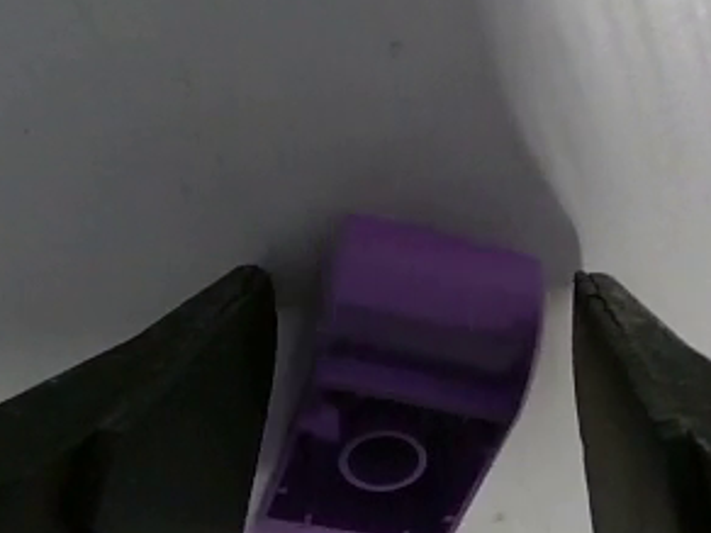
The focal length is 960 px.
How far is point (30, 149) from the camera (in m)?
0.135
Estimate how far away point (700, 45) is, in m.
0.136
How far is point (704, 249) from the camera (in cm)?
15.6
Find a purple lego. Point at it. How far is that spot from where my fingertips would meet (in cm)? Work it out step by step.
Where the fingertips would meet: at (419, 292), depth: about 14.9 cm
Purple lego: at (432, 320), depth: about 13.6 cm
Ahead = object depth - fingertip depth = 13.6 - 14.9 = -1.3 cm
Right of the fingertips: about 0.2 cm
Down from the fingertips: about 0.2 cm
Distance = sqrt(ahead^2 + right^2 + down^2) = sqrt((-1.3)^2 + 0.2^2 + 0.2^2) = 1.3 cm
